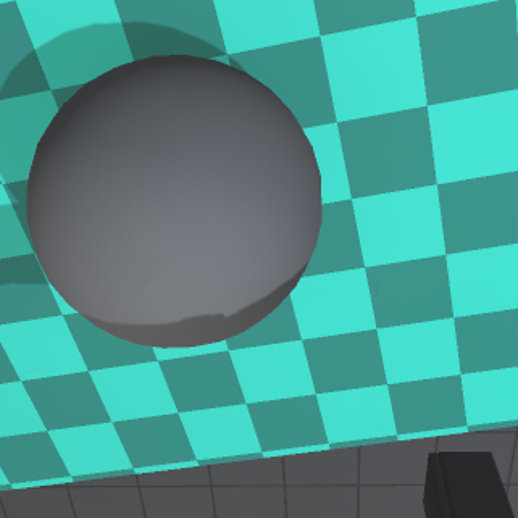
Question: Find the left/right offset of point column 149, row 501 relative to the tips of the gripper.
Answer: left 0.032 m

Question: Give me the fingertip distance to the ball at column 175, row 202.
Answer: roughly 0.048 m

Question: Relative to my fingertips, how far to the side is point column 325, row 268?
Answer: right 0.031 m

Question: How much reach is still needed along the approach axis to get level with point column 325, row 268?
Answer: roughly 0.103 m

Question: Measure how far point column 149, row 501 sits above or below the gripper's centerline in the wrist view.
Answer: down 0.141 m

